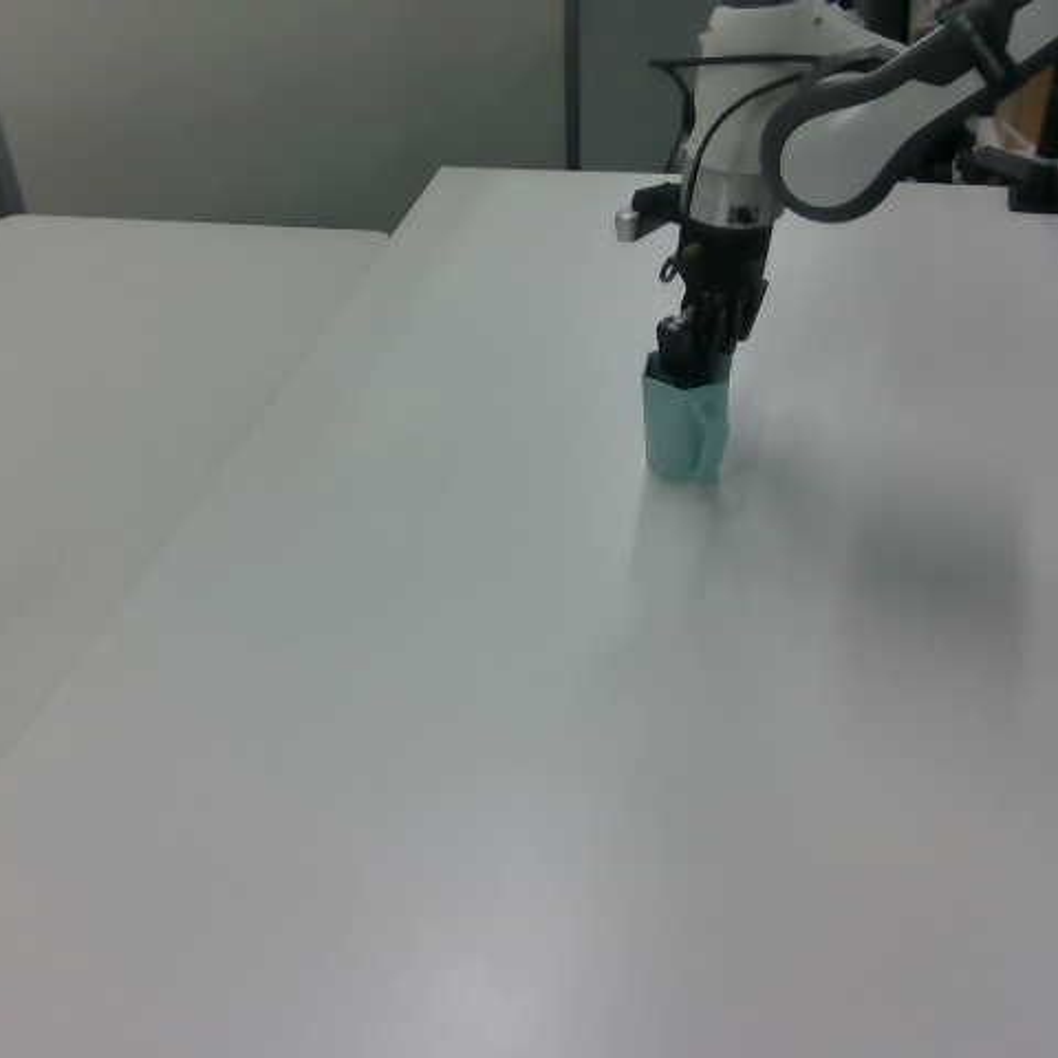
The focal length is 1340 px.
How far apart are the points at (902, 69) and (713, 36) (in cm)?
17.3
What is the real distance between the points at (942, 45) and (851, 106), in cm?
6.7
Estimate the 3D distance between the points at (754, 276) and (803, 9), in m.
0.223
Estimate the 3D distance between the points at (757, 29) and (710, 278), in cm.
21.0
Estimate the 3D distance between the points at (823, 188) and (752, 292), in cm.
25.9
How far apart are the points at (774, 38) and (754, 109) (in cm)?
5.4
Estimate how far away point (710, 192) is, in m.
1.098
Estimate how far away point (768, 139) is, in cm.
98.7
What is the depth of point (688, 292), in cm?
116.6
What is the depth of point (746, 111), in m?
1.048
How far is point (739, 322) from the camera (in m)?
1.213
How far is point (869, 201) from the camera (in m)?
0.971
